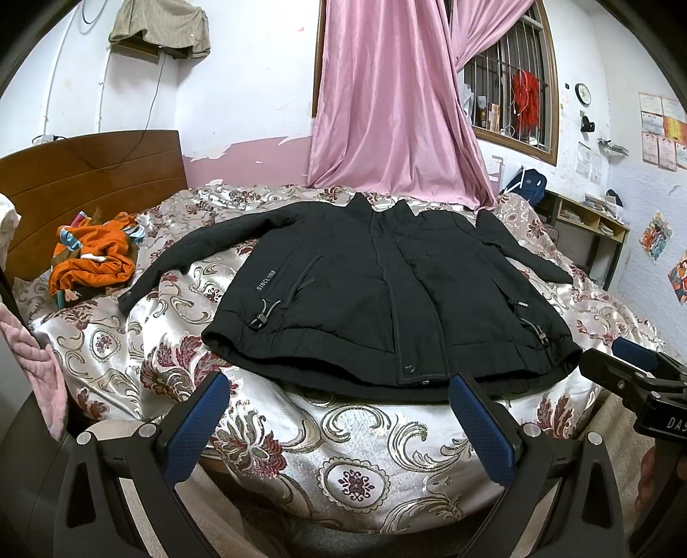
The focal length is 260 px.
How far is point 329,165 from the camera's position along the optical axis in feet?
4.37

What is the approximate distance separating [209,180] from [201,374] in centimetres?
160.3

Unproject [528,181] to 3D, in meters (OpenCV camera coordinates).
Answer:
(1.164, -0.720, 1.206)

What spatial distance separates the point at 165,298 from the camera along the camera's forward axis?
0.900 feet

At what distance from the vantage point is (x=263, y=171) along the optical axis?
1399 millimetres

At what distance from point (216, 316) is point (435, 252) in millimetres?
447

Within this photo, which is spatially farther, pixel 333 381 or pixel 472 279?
pixel 472 279

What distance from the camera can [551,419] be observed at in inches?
9.55

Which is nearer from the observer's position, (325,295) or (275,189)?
(325,295)

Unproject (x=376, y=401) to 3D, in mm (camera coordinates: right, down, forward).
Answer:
(40, 111, 270)

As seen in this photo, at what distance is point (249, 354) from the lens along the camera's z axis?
23.3cm

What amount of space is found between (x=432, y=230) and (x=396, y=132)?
37.85 inches

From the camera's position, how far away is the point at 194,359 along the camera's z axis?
8.62 inches

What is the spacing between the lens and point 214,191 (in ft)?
4.01

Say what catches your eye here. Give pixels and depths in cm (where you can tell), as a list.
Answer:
- large black jacket (378,292): 34.6 cm
- wooden headboard (86,180)
- pink curtain (387,107): 115.9 cm
- silver floral cover (344,447): 24.3 cm

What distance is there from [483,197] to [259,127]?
1356 millimetres

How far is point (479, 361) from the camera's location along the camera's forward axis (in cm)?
25.9

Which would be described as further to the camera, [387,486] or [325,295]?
[325,295]
